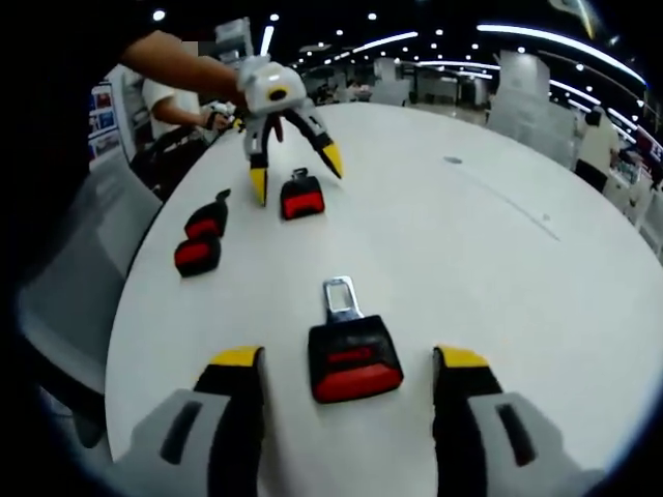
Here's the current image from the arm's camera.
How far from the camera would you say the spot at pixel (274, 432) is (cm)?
9.4 centimetres

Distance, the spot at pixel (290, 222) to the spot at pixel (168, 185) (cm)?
127.0 centimetres

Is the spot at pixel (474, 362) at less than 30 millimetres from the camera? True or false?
false

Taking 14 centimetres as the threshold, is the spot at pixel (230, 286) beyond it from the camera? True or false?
true

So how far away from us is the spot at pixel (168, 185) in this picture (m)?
0.968 metres

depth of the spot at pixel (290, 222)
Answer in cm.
24.8 centimetres

